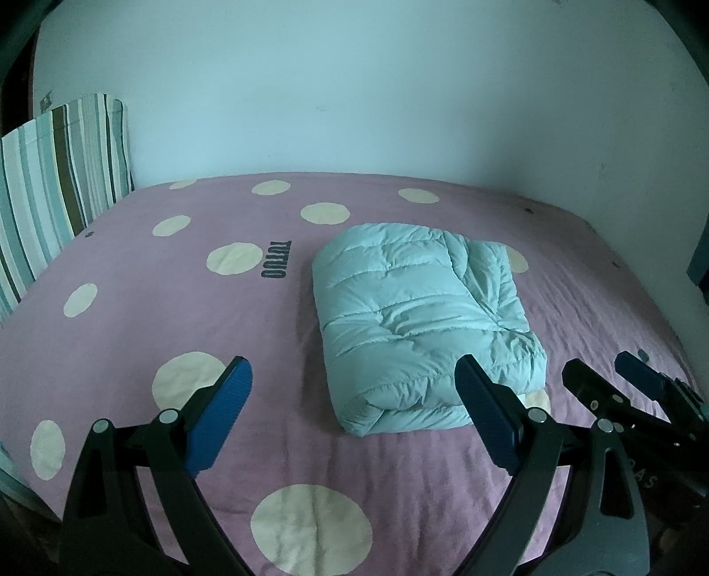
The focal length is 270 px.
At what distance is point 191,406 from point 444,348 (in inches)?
7.17

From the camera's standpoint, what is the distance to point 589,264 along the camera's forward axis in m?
0.504

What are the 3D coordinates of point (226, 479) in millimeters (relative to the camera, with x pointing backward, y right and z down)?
(-184, -123, 182)

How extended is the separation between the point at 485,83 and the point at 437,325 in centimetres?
74.9

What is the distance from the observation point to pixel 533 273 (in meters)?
0.451

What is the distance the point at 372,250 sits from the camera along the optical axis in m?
0.309

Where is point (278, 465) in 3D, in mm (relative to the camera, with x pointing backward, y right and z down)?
(-204, -73, 168)

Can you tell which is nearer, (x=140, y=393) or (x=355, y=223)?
(x=140, y=393)

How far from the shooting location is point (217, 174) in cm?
74.8

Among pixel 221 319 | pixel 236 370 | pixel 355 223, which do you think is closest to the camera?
pixel 236 370

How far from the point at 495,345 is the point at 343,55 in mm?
747

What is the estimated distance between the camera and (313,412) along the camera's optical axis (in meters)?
0.251

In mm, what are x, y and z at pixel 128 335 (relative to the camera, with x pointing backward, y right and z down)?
(-288, -334, 74)

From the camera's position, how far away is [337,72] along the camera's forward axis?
56.5 centimetres

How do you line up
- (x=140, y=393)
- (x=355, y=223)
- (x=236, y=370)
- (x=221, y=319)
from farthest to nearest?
1. (x=355, y=223)
2. (x=221, y=319)
3. (x=140, y=393)
4. (x=236, y=370)

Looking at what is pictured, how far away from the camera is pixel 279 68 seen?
0.547 metres

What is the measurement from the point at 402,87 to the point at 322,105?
0.735 ft

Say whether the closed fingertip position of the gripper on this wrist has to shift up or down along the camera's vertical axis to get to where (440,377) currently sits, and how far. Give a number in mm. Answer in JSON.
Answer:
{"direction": "down", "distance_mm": 32}

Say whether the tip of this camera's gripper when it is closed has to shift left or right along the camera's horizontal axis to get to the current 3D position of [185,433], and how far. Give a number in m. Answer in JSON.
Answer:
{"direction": "left", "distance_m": 0.050}

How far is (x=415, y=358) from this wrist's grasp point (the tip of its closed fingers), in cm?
8.0

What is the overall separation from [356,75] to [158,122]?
659 millimetres

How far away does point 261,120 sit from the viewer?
64.7 cm

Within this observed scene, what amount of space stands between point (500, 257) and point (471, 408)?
0.290 m

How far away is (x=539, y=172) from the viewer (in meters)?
0.713

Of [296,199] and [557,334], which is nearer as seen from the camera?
[557,334]

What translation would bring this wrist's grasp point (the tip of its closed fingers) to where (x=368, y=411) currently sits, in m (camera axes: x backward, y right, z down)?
(-0.069, 0.009, 0.066)

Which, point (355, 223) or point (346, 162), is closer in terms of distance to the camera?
point (355, 223)
